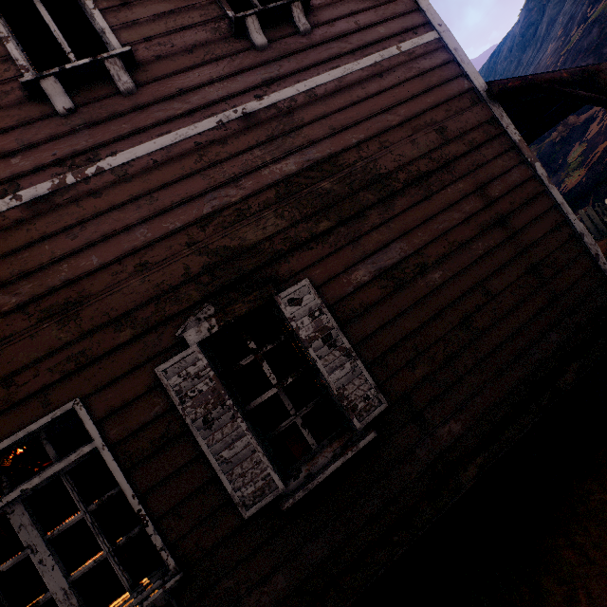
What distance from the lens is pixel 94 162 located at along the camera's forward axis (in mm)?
2650

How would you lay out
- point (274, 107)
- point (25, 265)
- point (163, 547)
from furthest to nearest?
1. point (274, 107)
2. point (25, 265)
3. point (163, 547)

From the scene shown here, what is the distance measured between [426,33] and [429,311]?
11.3 feet

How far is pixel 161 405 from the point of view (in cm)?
242

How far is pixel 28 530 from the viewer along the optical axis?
7.05ft

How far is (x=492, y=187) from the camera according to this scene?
3.50 meters

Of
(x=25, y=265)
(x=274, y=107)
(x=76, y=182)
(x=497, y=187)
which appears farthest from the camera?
(x=497, y=187)

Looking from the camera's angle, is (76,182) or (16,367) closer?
(16,367)

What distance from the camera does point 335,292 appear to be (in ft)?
9.45

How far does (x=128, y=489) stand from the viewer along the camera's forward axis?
2.24 metres

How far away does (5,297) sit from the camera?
7.68ft

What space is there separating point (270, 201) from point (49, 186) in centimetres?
184

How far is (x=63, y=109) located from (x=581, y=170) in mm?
16601

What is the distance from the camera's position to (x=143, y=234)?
2.63m

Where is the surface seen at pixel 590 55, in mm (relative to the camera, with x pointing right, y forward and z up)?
(15125, 16000, 13075)

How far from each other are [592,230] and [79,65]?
12.3 meters

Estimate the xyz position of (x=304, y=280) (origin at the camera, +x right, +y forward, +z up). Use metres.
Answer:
(0.01, 2.79, 0.21)

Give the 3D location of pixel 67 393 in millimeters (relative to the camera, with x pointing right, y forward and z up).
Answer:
(-1793, 2309, -682)

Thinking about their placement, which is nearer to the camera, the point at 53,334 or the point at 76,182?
the point at 53,334

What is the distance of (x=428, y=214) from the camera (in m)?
3.24

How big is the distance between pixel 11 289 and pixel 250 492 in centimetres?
245

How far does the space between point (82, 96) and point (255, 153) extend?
1.58 metres
